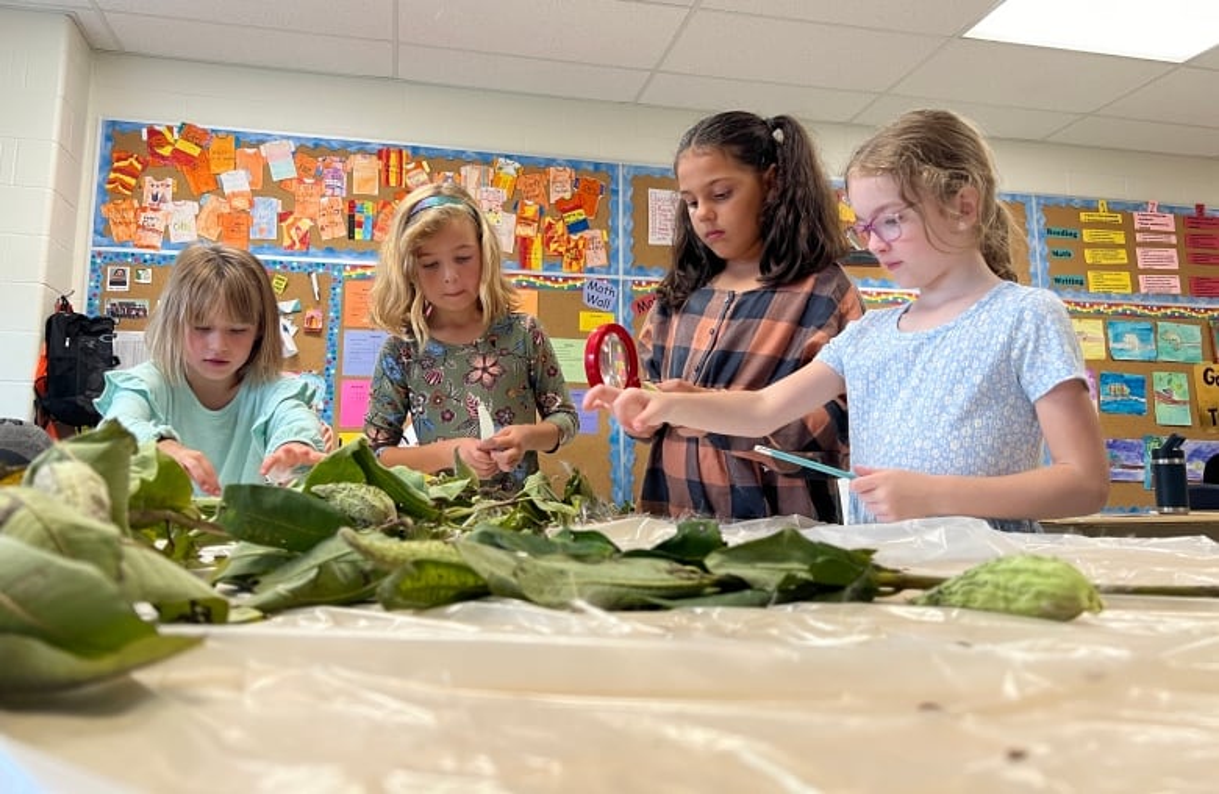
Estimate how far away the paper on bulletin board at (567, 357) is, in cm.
298.2
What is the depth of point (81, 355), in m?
2.346
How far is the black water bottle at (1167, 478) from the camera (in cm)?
239.5
